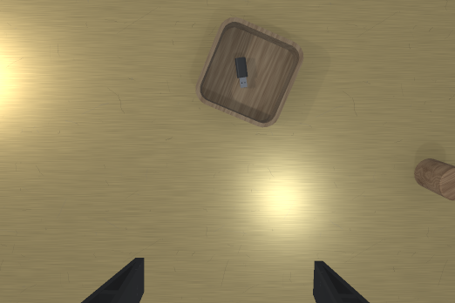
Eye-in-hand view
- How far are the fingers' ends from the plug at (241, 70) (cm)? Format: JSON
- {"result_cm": 29.8}
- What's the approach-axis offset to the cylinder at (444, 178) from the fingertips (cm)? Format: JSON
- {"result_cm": 25.1}
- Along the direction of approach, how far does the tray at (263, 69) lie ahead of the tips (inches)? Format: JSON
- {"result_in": 11.7}
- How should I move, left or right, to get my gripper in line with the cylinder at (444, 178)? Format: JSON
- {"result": "right"}
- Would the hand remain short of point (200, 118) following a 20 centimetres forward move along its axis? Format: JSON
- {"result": true}
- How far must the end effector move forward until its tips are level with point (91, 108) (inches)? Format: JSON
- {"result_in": 11.7}
